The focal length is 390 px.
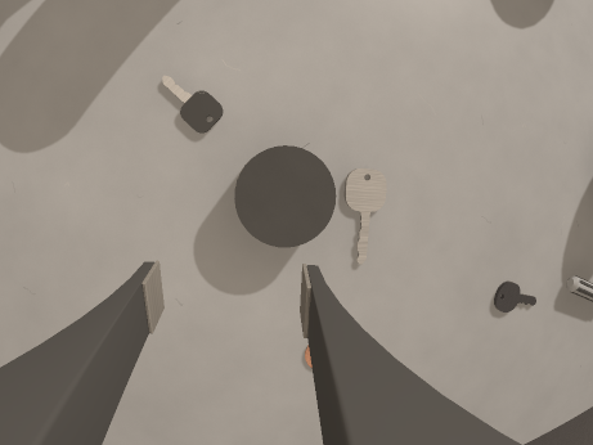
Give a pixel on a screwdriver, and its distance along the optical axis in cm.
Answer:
[591,292], 26.5 cm

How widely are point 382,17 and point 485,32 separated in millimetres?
81

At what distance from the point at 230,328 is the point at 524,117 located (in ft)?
0.831

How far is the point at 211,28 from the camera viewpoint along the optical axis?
20.8 centimetres

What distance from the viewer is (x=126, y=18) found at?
199 mm

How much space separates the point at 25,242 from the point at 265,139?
167 millimetres

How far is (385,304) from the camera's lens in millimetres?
248

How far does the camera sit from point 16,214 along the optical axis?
20.3 cm

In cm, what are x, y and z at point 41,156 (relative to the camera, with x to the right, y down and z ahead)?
(-15.6, -4.1, 20.2)

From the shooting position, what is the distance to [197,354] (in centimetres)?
23.3

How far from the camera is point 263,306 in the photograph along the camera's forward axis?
0.772 feet

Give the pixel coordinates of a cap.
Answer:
(284, 196)

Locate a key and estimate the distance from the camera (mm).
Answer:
[196,107], 210 mm

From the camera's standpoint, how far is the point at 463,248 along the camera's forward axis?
25.2 cm

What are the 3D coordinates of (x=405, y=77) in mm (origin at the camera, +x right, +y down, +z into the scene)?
(70, -91, 230)

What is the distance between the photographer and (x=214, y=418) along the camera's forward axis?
24.1cm
